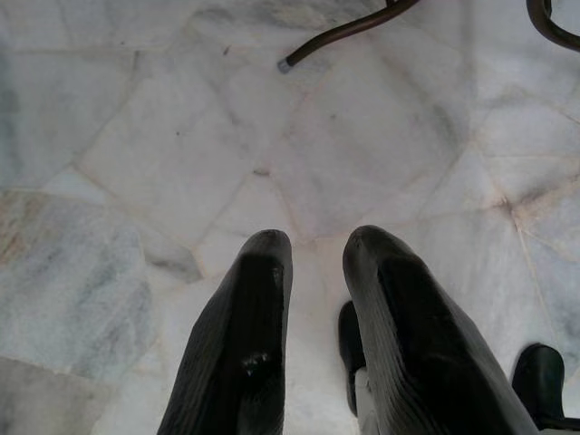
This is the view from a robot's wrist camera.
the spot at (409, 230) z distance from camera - 69.4 cm
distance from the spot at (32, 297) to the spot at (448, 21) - 103.6 cm
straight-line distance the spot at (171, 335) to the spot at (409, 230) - 49.1 cm
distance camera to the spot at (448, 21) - 78.6 cm
